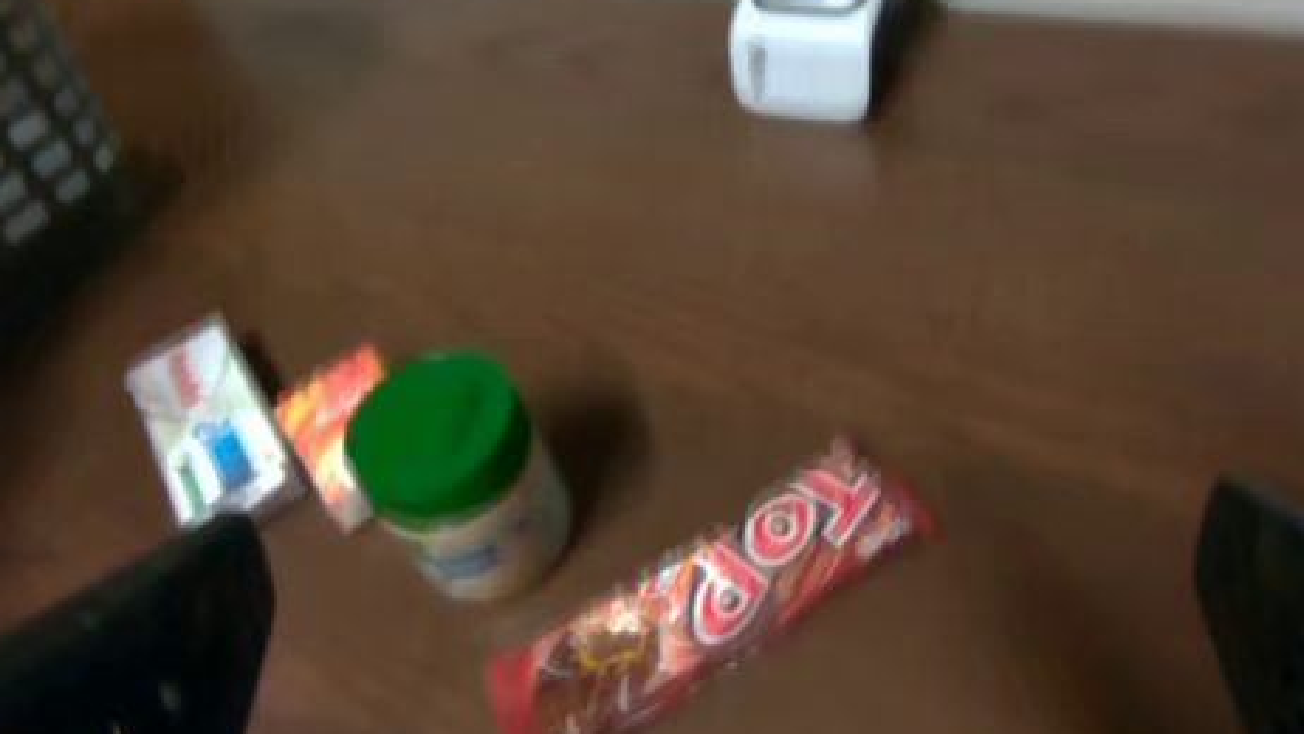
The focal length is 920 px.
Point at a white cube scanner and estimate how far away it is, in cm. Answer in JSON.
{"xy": [819, 1], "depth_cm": 51.7}
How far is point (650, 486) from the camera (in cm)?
39.0
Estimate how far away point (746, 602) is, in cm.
32.2
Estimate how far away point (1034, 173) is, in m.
0.49
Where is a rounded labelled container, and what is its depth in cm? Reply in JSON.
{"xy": [450, 455], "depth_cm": 31.7}
